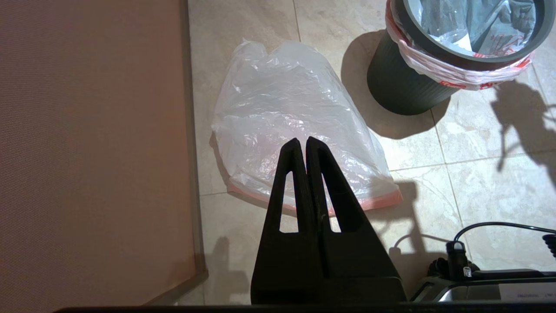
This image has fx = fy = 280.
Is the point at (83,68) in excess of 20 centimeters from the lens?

yes

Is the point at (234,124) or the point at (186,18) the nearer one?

the point at (234,124)

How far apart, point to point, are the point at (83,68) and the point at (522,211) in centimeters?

89.7 centimeters

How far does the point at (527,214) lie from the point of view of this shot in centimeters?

66.4 centimeters

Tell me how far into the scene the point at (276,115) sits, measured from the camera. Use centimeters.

56.2 centimeters

